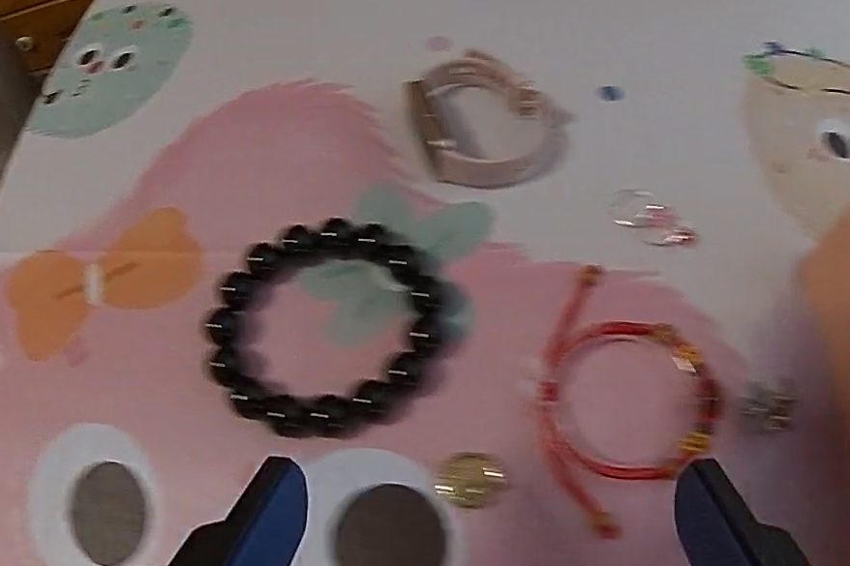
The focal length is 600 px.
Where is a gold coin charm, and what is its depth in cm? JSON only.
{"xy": [473, 479], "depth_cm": 20.0}
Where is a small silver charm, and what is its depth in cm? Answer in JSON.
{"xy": [769, 406], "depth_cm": 21.3}
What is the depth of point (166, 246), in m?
0.234
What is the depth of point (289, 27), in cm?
29.0
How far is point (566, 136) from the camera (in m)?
0.262
